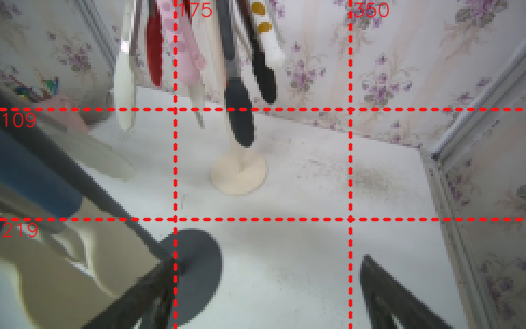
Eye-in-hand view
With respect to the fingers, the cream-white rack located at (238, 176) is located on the left.
